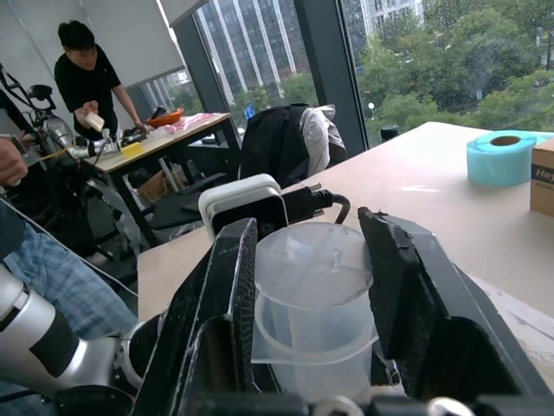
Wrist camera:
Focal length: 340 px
Is the spot at pixel (383, 152) or is the spot at pixel (199, 314) the farther one from the camera? Answer in a sentence. It would be the spot at pixel (383, 152).
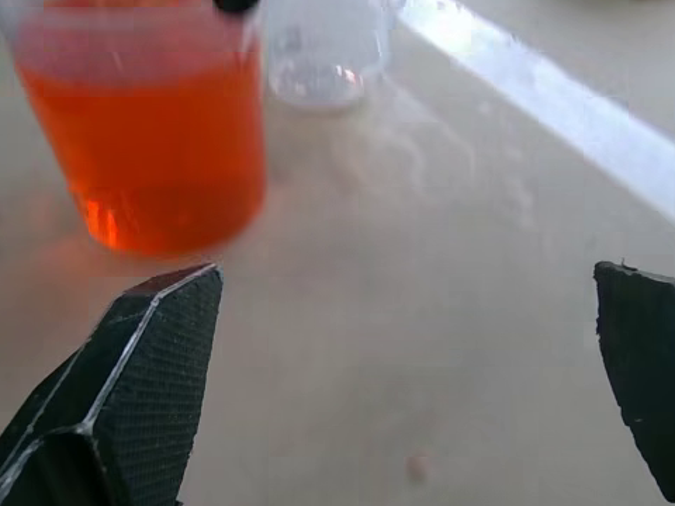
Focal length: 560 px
Is the spot at pixel (370, 104) or is the spot at pixel (585, 231) the farther one from the camera? Answer in a sentence. It would be the spot at pixel (370, 104).
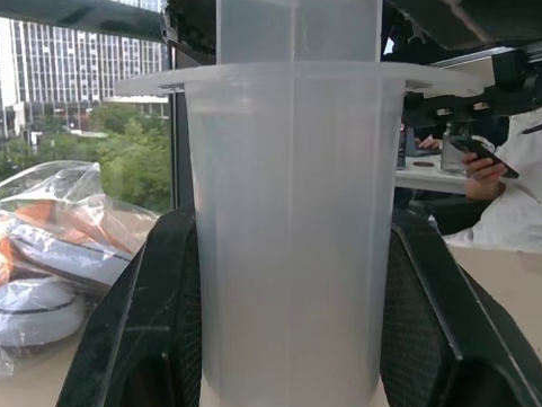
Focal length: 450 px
Is the spot at pixel (363, 352) or is the spot at pixel (8, 194) the farther one from the camera? Answer in a sentence. It would be the spot at pixel (8, 194).
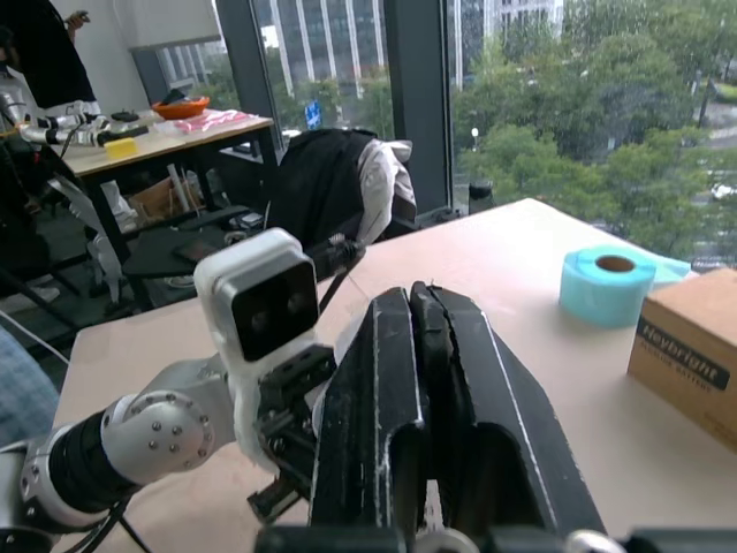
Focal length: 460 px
Is the spot at pixel (393, 233) or is the spot at pixel (138, 451) the farther one from the camera? Answer in a sentence. It would be the spot at pixel (393, 233).
